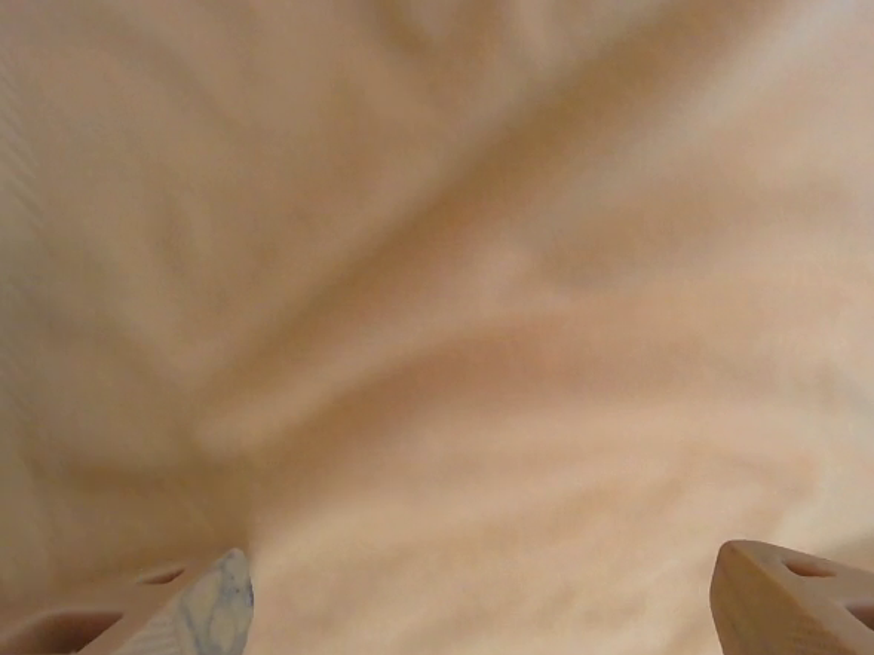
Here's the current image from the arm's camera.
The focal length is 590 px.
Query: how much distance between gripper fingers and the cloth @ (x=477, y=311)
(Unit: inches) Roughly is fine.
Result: 2
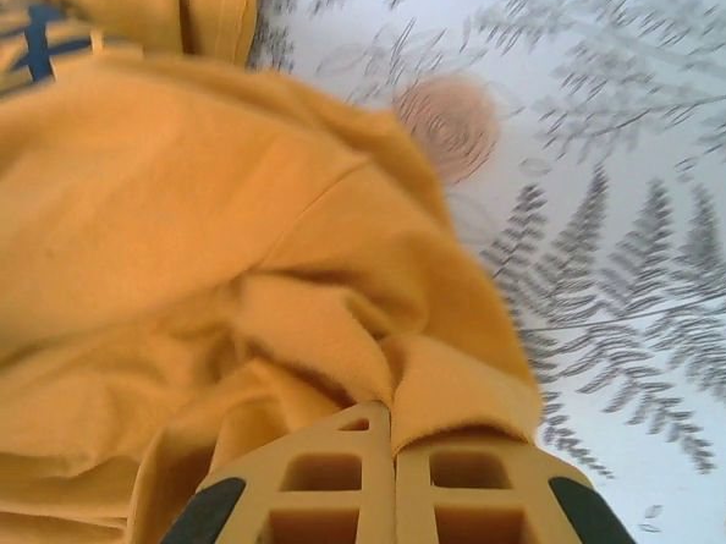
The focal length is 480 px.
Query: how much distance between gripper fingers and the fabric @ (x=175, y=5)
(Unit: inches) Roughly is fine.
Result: 7
